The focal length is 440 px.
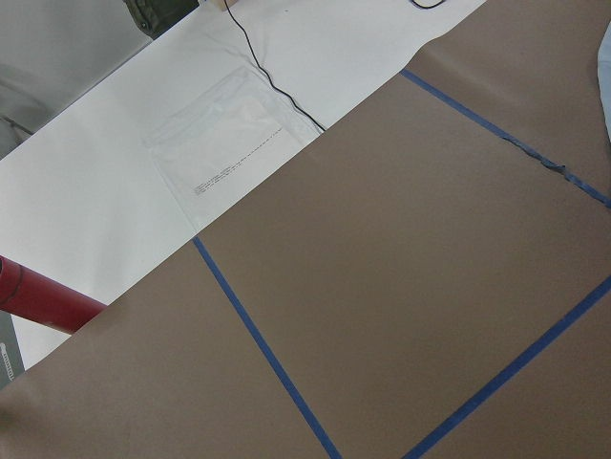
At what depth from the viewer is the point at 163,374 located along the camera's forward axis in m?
0.565

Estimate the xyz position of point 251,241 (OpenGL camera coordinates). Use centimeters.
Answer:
(-7.6, -1.3, -61.7)

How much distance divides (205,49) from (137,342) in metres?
0.723

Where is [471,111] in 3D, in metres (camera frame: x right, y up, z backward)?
(0.224, 0.163, -0.601)

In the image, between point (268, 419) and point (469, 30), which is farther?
point (469, 30)

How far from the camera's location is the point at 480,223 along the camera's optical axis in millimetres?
525

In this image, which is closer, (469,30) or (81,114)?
(469,30)

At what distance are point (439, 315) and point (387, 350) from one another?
0.230ft

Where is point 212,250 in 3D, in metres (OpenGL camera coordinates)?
(-0.133, -0.025, -0.631)

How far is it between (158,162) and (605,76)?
76.7cm

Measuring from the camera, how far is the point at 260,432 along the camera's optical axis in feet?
1.620

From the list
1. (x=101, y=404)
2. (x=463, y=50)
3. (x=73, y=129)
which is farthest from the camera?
(x=73, y=129)

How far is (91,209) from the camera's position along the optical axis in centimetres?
91.0

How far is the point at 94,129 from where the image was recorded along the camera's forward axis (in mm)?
1031

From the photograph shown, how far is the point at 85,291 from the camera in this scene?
81.5cm

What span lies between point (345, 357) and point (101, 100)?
909mm

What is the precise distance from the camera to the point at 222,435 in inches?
19.89

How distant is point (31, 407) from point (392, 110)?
65.4 cm

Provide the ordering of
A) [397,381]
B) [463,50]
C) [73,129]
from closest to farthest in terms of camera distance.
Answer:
[397,381] < [463,50] < [73,129]

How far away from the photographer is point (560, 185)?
0.515 metres

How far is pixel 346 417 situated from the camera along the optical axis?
473 millimetres

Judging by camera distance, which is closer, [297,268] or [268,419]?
[268,419]

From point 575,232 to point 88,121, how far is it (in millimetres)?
1023
